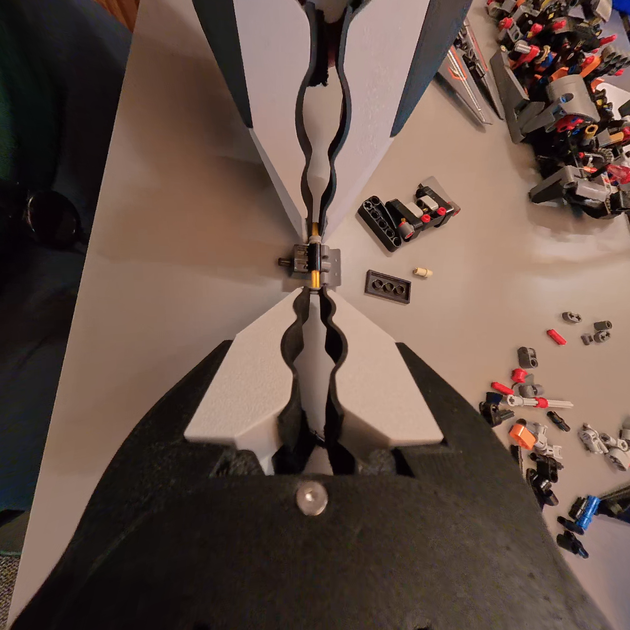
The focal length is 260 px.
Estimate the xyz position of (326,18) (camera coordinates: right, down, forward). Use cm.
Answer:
(0.5, -11.4, 10.2)

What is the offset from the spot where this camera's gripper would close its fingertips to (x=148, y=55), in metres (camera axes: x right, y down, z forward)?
(-0.107, -0.151, 0.017)

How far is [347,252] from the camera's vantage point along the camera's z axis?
17.7cm

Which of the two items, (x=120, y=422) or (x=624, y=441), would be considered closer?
(x=120, y=422)

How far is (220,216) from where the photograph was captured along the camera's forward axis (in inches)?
6.26

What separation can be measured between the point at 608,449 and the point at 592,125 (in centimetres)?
26.5

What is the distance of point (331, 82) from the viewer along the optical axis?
206 millimetres

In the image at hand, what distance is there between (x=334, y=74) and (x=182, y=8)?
0.114 m

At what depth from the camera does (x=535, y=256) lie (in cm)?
22.5

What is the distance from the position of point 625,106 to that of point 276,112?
1.155ft

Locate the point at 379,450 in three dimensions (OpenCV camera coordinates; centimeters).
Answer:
(1.6, 3.3, 6.5)

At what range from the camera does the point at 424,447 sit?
0.205 feet

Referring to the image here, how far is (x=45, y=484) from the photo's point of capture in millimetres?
112

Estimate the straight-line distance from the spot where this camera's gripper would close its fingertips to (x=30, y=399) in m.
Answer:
0.226

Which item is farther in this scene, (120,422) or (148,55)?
(148,55)

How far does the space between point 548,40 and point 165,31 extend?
338mm

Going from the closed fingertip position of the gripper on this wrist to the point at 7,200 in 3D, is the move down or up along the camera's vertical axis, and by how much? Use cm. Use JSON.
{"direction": "up", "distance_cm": 3.9}

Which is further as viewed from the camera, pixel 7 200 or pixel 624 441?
pixel 624 441

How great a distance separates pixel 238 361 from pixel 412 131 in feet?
0.783

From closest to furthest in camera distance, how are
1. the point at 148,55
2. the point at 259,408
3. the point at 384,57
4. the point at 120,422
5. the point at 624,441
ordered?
the point at 259,408, the point at 384,57, the point at 120,422, the point at 148,55, the point at 624,441

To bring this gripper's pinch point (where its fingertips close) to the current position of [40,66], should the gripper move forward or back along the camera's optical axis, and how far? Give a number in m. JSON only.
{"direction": "forward", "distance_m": 0.026}

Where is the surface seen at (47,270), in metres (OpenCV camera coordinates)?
(-0.195, -0.032, 0.193)

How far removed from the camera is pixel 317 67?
119mm

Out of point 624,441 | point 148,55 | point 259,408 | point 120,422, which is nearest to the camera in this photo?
point 259,408

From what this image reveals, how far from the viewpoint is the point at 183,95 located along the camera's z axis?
0.558 ft

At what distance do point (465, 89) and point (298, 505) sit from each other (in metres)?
0.323

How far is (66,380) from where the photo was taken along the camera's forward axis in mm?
122
